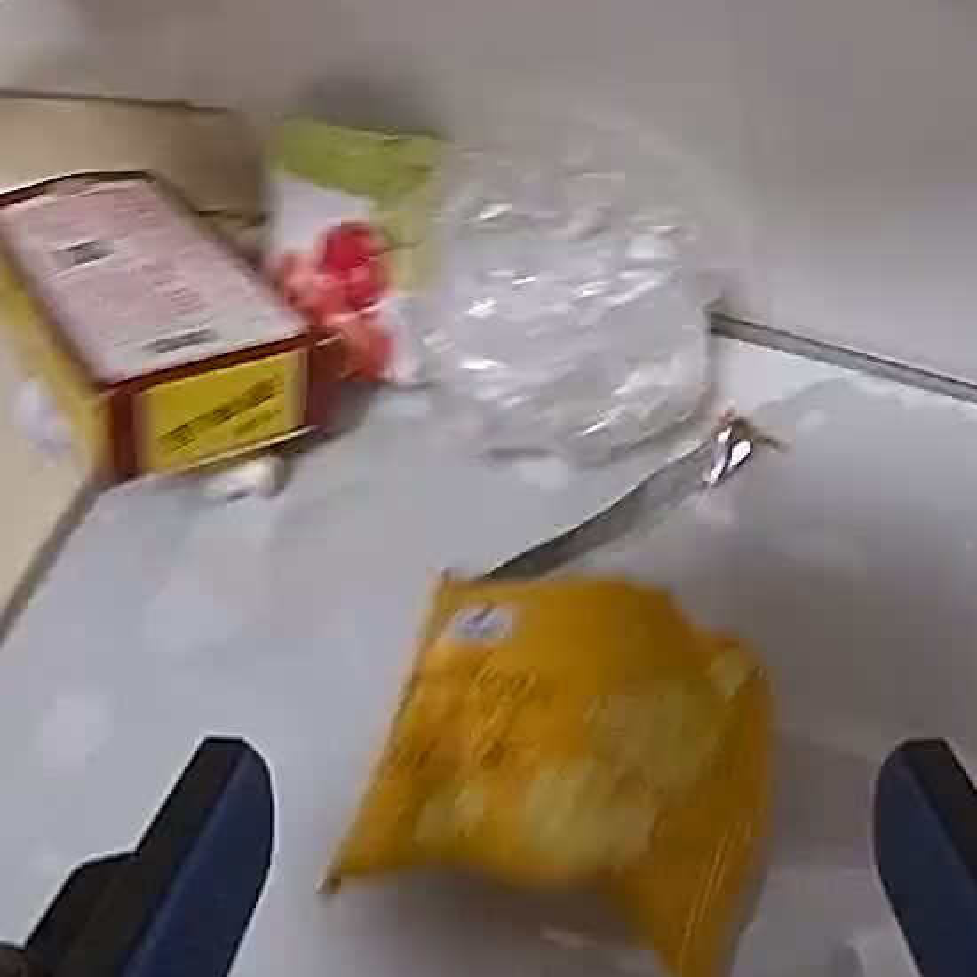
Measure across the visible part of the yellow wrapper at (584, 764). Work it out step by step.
True size ~ 6.6 cm
Opposite edges: (396, 713), (766, 814)
Apparent size = sqrt((766 - 396)**2 + (814 - 713)**2) = 384 px
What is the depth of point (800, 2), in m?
0.174
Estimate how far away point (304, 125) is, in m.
0.248
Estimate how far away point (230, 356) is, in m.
0.225
